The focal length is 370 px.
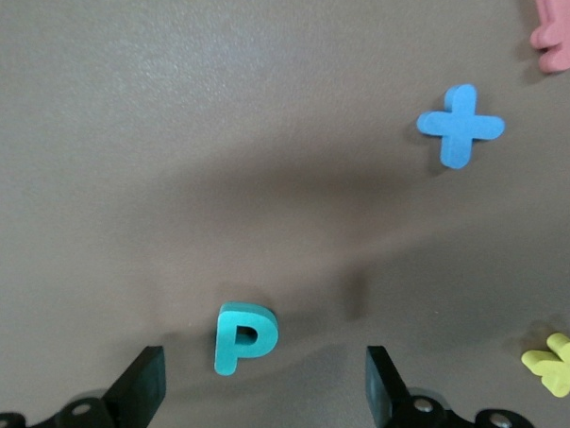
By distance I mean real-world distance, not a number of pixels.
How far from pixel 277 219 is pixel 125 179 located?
0.061 meters

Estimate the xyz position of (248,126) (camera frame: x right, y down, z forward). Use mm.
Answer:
(-14, -33, 138)

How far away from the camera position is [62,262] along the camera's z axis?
149mm

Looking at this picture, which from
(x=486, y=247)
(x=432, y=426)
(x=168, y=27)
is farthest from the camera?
(x=486, y=247)

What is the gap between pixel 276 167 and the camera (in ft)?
0.466

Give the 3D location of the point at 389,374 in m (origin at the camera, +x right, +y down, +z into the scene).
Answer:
(0.036, 0.056, 0.125)

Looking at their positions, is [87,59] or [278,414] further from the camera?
[278,414]

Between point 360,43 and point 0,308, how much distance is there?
17.9cm

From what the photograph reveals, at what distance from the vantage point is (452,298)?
0.156m

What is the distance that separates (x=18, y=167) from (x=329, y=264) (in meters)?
0.127

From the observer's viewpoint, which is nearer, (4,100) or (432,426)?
(432,426)

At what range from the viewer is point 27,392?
0.162 m

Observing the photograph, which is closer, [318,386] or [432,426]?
[432,426]

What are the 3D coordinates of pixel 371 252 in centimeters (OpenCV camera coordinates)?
(3.6, 1.6, 15.1)

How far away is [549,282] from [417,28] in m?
0.120

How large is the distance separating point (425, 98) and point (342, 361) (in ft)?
0.379

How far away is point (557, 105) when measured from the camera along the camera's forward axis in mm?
139

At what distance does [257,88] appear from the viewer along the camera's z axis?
135 mm

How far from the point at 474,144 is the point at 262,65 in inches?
3.42

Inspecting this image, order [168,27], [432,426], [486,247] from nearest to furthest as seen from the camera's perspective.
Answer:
1. [432,426]
2. [168,27]
3. [486,247]

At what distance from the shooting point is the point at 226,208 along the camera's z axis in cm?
14.5

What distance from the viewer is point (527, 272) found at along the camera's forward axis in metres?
0.155

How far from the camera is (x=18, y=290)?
15.1 centimetres
